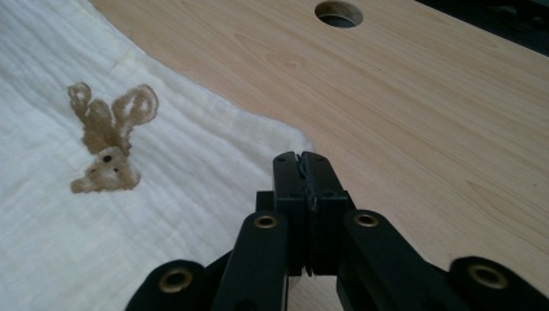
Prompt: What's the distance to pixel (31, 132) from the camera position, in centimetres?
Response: 18.6

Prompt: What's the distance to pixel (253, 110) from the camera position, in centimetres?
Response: 20.8

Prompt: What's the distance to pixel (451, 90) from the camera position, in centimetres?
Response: 23.5

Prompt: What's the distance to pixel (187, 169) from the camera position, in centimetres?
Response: 17.6

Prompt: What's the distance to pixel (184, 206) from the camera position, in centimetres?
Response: 16.4

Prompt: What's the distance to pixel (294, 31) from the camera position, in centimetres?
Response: 26.6

